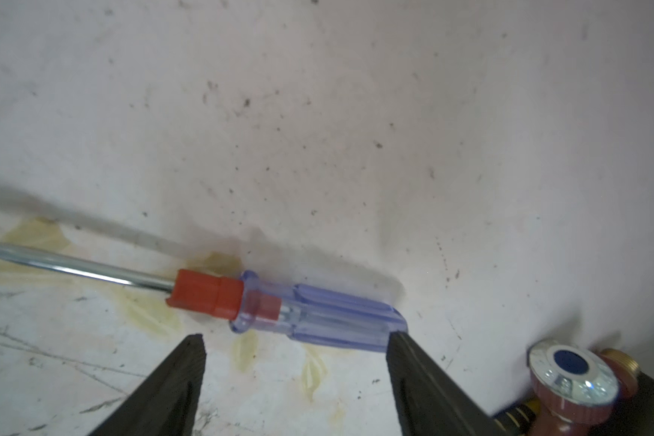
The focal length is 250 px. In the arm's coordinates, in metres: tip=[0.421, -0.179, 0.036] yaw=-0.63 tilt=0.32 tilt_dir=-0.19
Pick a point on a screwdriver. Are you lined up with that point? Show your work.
Screwdriver: at (314, 313)
Going straight down, the gripper lands at: (293, 340)
Error right in the picture ≈ 0.008 m
Error up in the picture ≈ 0.013 m
Picture right, in the arm's axes = (cos(yaw), sin(yaw)) = (cos(-0.63), sin(-0.63)) = (0.808, -0.589)
Picture up, in the arm's axes = (-sin(yaw), cos(yaw)) = (0.589, 0.808)
Move = error right × picture right + error up × picture up = 0.008 × (0.808, -0.589) + 0.013 × (0.589, 0.808) = (0.014, 0.006) m
New position = tip + move = (0.421, -0.179) + (0.014, 0.006) = (0.435, -0.173) m
Distance to move = √(0.014² + 0.006²) = 0.015 m
Lined up (within 0.02 m)? 0.015 < 0.02, so yes
